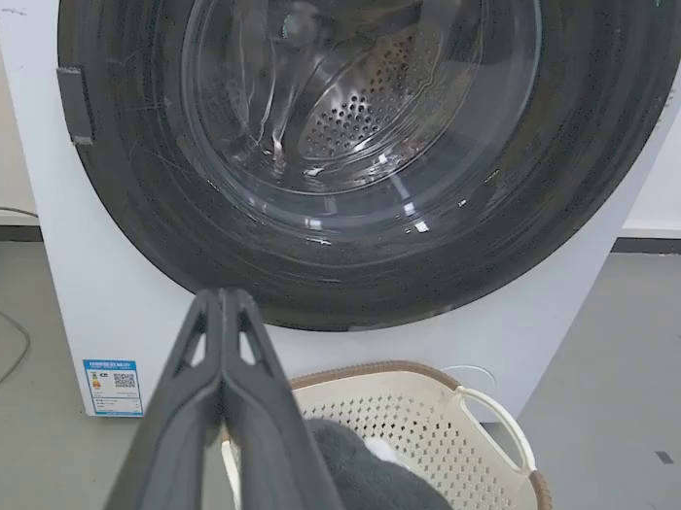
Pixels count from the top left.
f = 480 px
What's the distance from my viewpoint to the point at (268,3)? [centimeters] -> 41.7 cm
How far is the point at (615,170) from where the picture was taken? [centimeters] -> 46.6 cm
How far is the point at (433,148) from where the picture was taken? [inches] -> 20.1 in
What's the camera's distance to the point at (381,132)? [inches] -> 19.8 in
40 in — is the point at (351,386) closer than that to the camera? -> yes
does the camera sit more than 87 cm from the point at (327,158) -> no
